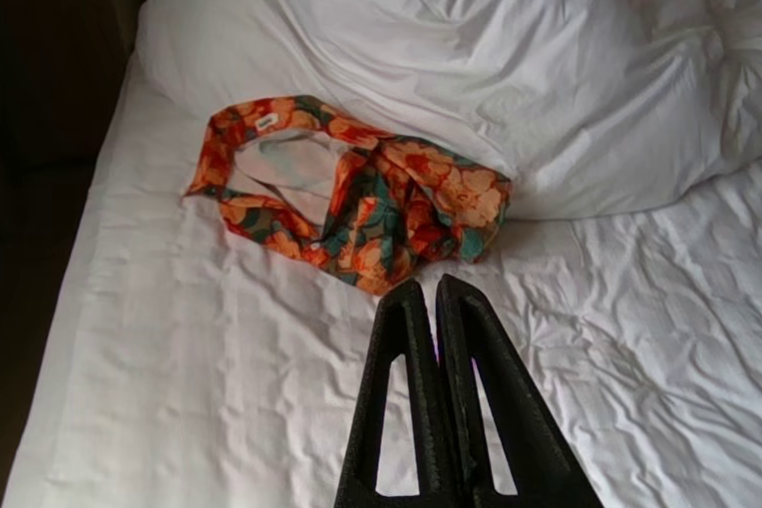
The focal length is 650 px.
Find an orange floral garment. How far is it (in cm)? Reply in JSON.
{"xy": [419, 201], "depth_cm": 82.1}
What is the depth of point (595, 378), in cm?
75.1
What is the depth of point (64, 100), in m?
1.743
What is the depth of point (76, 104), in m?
1.758
